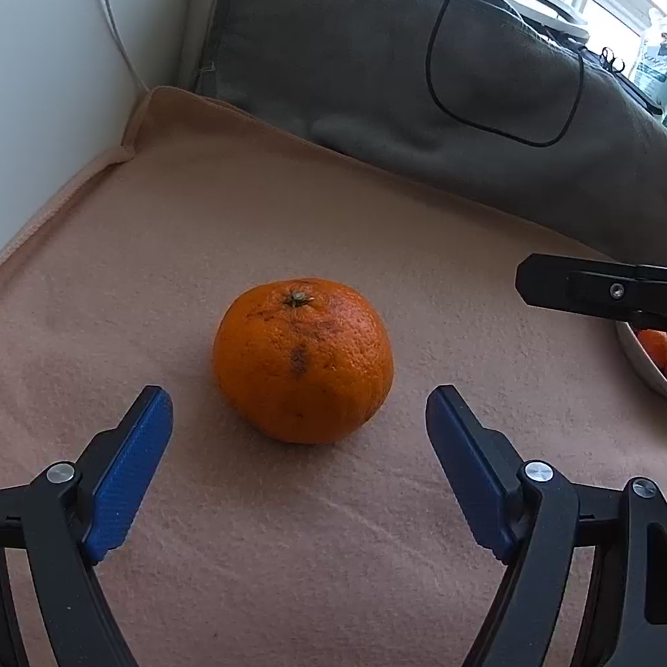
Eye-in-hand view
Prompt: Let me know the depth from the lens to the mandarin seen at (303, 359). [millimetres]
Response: 135

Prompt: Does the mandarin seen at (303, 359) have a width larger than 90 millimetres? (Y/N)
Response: N

